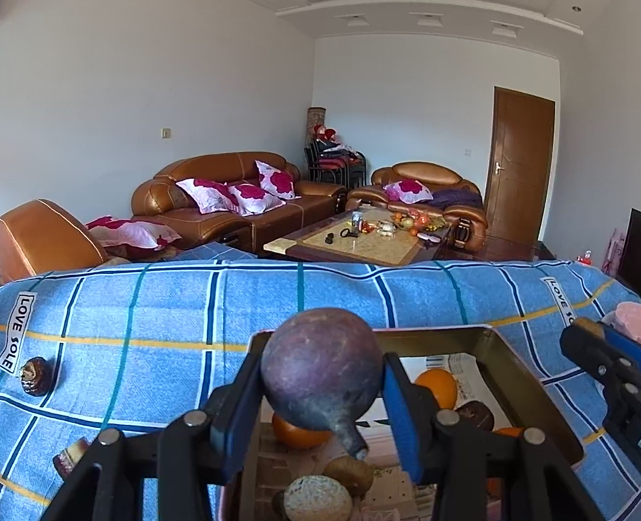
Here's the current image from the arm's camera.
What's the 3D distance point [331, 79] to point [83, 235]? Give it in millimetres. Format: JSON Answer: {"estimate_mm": 4263}
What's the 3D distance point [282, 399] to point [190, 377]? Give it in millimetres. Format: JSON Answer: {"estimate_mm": 156}
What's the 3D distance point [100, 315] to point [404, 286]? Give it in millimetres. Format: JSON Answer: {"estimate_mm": 295}
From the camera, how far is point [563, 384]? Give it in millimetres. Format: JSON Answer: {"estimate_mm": 204}
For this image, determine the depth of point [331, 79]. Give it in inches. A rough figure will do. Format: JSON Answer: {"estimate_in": 157}
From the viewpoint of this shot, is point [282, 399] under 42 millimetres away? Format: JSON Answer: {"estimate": false}
